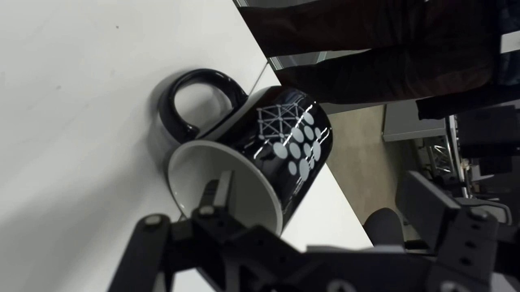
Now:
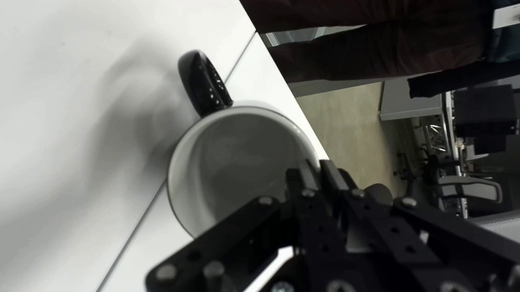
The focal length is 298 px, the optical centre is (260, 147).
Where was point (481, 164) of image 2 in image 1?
[487, 185]
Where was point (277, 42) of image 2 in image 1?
[281, 66]
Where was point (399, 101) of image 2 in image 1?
[402, 122]
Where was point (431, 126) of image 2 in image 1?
[435, 147]
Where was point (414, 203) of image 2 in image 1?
on the gripper
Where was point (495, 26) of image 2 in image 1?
[502, 50]
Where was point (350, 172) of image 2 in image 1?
[355, 193]
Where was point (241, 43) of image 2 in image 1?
[254, 73]
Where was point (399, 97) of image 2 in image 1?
[404, 119]
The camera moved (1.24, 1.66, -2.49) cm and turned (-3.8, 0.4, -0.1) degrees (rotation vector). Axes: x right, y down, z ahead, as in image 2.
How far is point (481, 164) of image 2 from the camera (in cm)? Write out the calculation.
In image 1: (487, 185)
Lens distortion: small
With the camera's turn undone = (487, 185) rotated by (3.8, -0.4, 0.1) degrees = (482, 165)
Shift in x = 482 - 481 = 1 px, too small to triangulate
Depth by eye: about 469.0 cm
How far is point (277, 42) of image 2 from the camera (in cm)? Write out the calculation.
In image 1: (281, 66)
Lens distortion: small
With the camera's turn undone = (281, 66) rotated by (3.8, -0.4, 0.1) degrees = (279, 44)
Shift in x = 279 - 277 = 2 px, too small to triangulate
Depth by eye: about 164.1 cm
